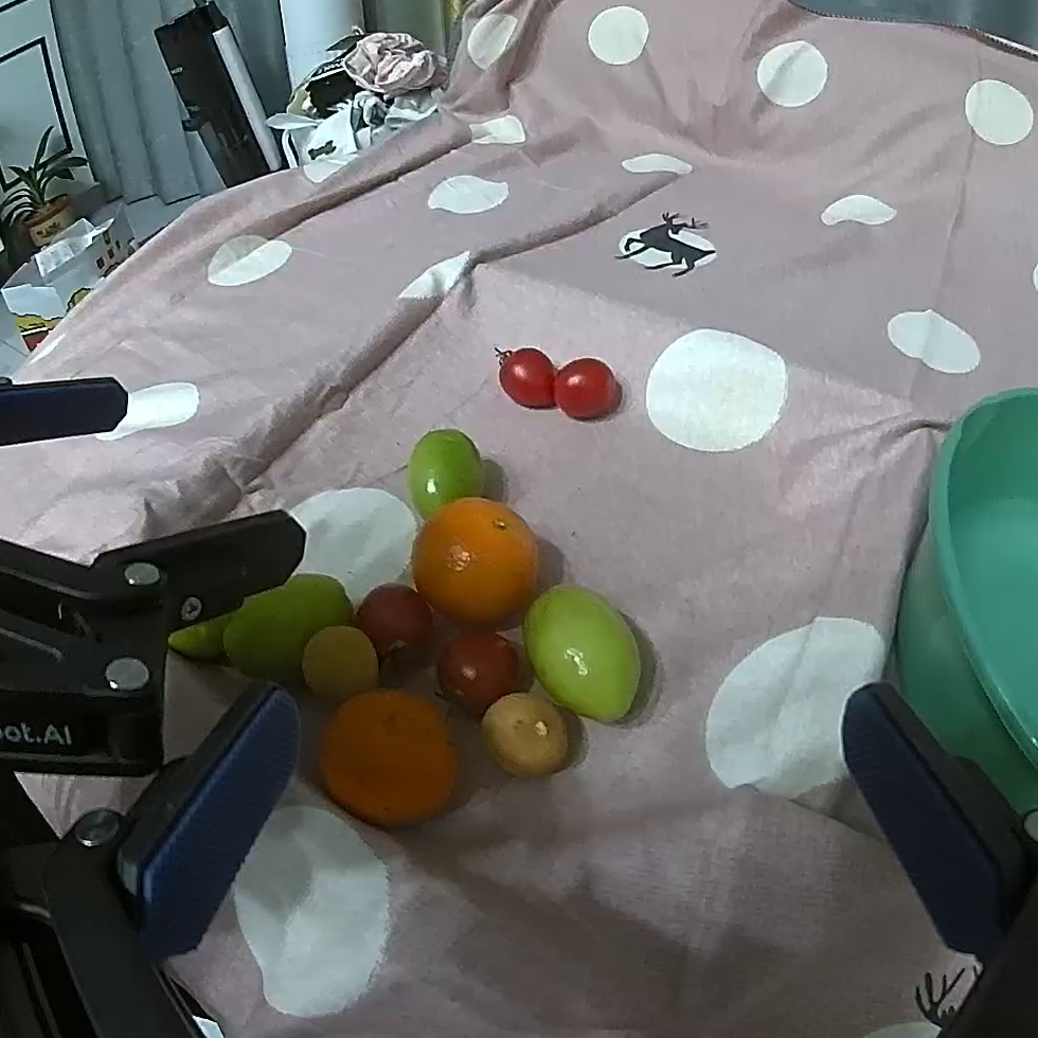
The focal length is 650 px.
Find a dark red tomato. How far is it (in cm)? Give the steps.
Location: (478, 669)
Endpoints: (456, 702), (503, 637)
Size in the image = sqrt((503 - 456)**2 + (702 - 637)**2) = 80 px
True size ~ 2.7 cm
Depth = focal length * true size / size in the image = 650 * 2.7 / 80 = 21.9 cm
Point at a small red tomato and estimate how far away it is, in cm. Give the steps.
Location: (589, 392)
Endpoints: (554, 388), (620, 388)
Size in the image = 620 - 554 = 66 px
True size ~ 3.2 cm
Depth = focal length * true size / size in the image = 650 * 3.2 / 66 = 31.5 cm
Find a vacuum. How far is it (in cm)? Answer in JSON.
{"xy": [201, 52], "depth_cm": 93.6}
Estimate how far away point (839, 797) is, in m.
0.165
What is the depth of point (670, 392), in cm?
32.5
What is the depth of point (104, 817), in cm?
6.1
